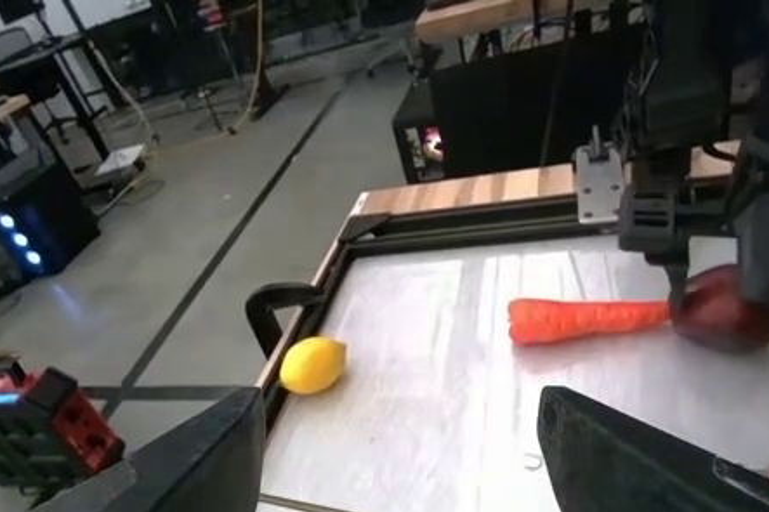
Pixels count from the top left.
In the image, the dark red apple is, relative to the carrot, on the right.
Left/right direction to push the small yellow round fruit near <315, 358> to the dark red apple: right.
